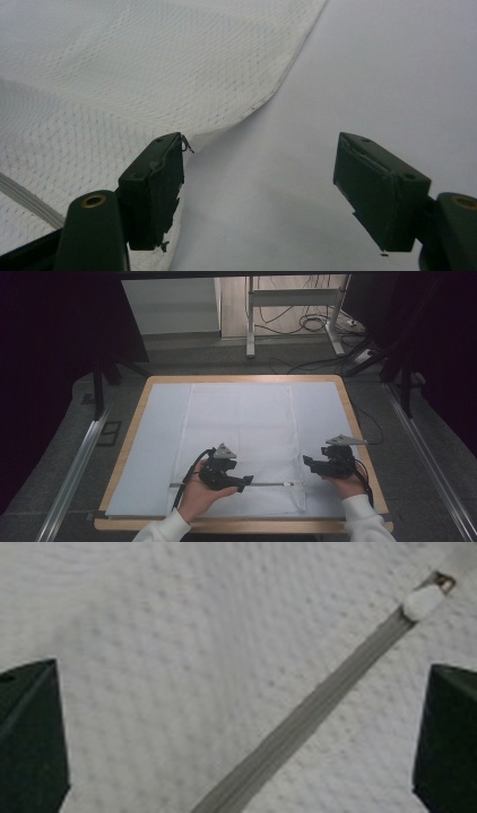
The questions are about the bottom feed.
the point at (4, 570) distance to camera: 7.6 in.
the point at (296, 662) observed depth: 8.1 in.
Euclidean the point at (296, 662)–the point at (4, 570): 4.0 in.
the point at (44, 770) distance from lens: 3.8 in.
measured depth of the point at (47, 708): 3.9 in.
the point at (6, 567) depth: 7.6 in.
